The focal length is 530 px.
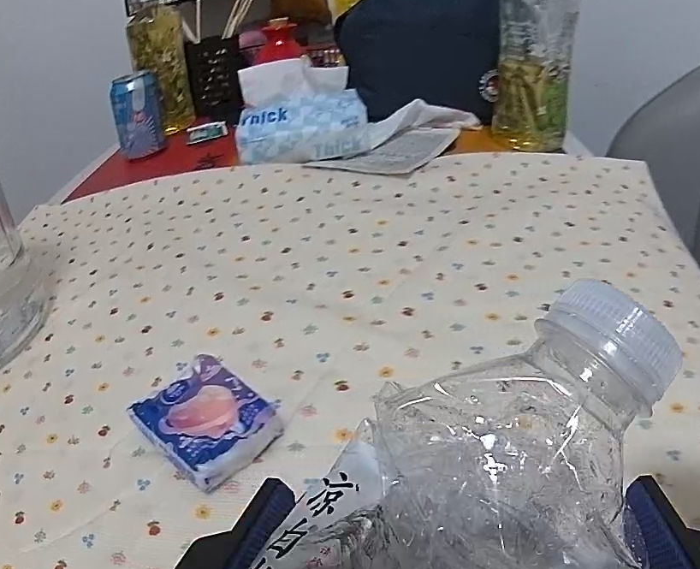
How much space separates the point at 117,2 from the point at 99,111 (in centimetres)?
23.3

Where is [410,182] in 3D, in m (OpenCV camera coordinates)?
(0.055, -0.098, 0.496)

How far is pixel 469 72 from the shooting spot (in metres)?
0.60

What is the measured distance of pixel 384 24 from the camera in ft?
1.93

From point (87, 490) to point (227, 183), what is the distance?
35.4 cm

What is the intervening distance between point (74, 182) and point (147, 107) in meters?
0.15

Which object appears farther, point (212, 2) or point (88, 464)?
point (212, 2)

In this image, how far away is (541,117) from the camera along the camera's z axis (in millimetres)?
545

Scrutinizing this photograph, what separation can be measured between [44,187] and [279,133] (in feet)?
2.78

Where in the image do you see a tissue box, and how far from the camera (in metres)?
(299, 130), 0.535 metres

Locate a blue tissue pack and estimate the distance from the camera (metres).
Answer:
[205, 417], 0.250 metres

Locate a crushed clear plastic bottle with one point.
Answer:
[483,528]

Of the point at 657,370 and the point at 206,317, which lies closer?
the point at 657,370

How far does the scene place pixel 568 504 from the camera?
0.284ft

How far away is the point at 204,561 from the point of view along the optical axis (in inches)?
3.20

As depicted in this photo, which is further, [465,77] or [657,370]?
[465,77]

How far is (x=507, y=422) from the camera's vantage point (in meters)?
0.10

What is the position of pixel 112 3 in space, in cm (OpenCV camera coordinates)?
(-49.3, -55.5, 86.0)

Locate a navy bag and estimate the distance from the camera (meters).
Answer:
[424, 32], 0.582 meters

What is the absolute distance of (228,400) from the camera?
25.8 centimetres

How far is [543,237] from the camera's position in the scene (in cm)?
39.9
